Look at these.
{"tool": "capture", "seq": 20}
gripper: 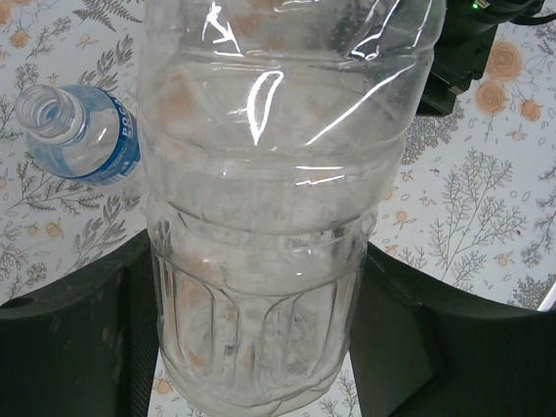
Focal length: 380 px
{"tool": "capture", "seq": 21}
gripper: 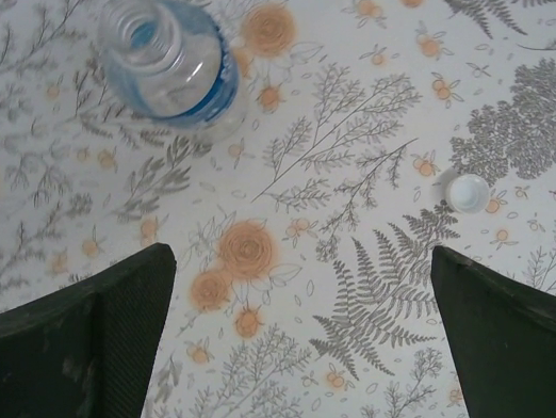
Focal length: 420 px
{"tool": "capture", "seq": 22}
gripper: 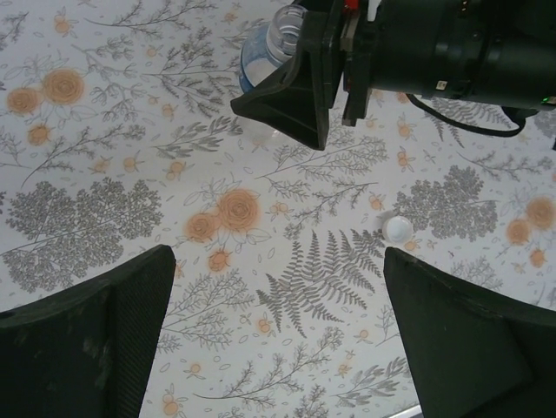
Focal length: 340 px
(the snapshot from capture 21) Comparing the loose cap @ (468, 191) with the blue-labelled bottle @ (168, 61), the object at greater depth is the loose cap.
